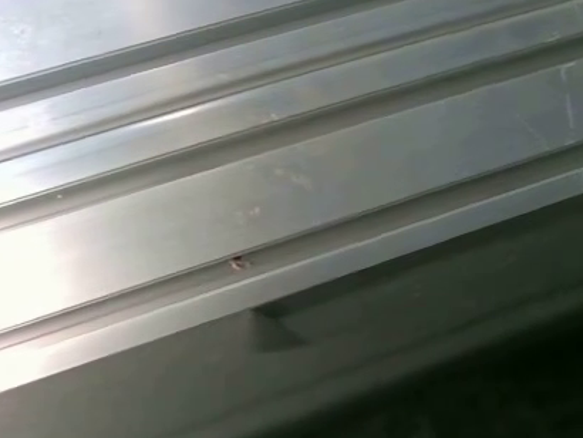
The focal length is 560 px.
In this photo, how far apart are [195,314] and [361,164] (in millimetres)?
80

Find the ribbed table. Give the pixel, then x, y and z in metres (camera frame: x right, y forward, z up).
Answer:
(283,98), at (-0.003, 0.203, 0.043)

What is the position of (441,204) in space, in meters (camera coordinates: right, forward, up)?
(0.056, 0.207, 0.006)

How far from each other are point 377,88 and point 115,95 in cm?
9.3

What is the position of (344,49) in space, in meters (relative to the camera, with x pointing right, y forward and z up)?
(0.020, 0.207, 0.062)

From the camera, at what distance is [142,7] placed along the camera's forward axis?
202 millimetres

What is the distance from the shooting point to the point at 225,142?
0.20 meters

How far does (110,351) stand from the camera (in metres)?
0.20

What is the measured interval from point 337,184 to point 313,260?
2.9 cm

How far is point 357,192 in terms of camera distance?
20.3 cm

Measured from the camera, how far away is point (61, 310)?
19.2 centimetres

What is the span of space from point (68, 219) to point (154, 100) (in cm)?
5.0

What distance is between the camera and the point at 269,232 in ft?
0.65

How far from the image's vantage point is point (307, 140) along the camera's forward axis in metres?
0.20

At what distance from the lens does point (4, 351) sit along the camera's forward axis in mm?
190
